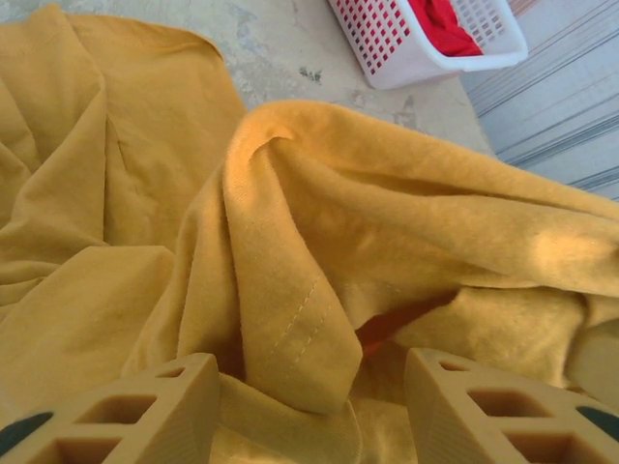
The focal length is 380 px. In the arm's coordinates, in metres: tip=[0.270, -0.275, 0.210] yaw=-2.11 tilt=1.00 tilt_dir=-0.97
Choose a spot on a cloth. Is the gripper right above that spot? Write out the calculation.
Cloth: at (280, 239)
Going straight down, the gripper lands at: (308, 367)
Gap right in the image: about -0.014 m
Gap up in the image: about 0.028 m
Image right, in the arm's axes = (cos(yaw), sin(yaw)) = (cos(-2.11), sin(-2.11)) = (-0.513, -0.858)
Image up, in the arm's axes = (-sin(yaw), cos(yaw)) = (0.858, -0.513)
Move = gap right * image right + gap up * image up = -0.014 * (-0.513, -0.858) + 0.028 * (0.858, -0.513) = (0.031, -0.002) m
New position = tip + move = (0.270, -0.275) + (0.031, -0.002) = (0.301, -0.277) m
Distance to move = sqrt(0.031^2 + (-0.002)^2) = 0.031 m
Lined up (within 0.02 m)? 0.031 >= 0.02, so no
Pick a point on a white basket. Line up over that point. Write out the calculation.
White basket: at (397, 55)
Going straight down, the gripper lands at: (308, 367)
Gap right in the image: about 0.187 m
Gap up in the image: about 0.331 m
Image right, in the arm's axes = (cos(yaw), sin(yaw)) = (cos(-2.11), sin(-2.11)) = (-0.513, -0.858)
Image up, in the arm's axes = (-sin(yaw), cos(yaw)) = (0.858, -0.513)
Move = gap right * image right + gap up * image up = 0.187 * (-0.513, -0.858) + 0.331 * (0.858, -0.513) = (0.188, -0.330) m
New position = tip + move = (0.270, -0.275) + (0.188, -0.330) = (0.458, -0.605) m
Distance to move = sqrt(0.188^2 + (-0.330)^2) = 0.380 m
Lined up already (within 0.02 m)? 0.380 >= 0.02, so no
